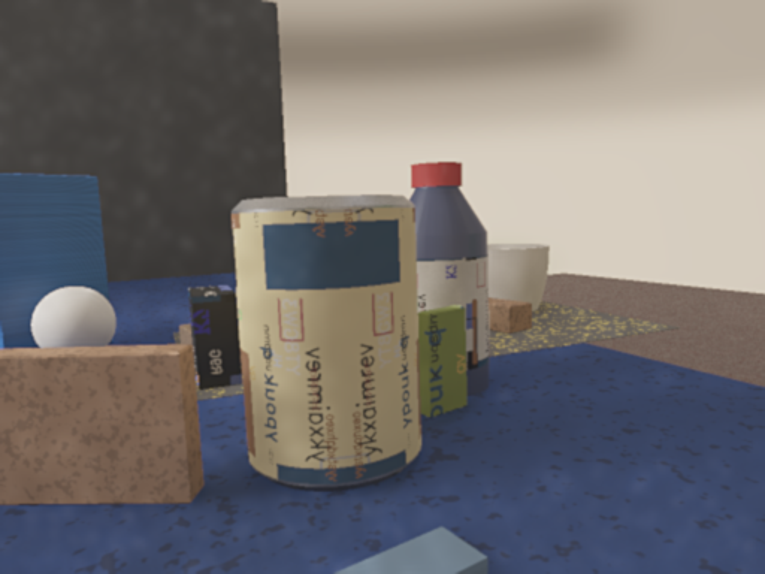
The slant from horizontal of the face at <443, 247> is 90 deg.
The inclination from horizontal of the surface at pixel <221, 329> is 90 deg.
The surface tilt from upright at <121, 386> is 0 deg.
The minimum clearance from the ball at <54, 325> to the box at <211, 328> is 4 inches.
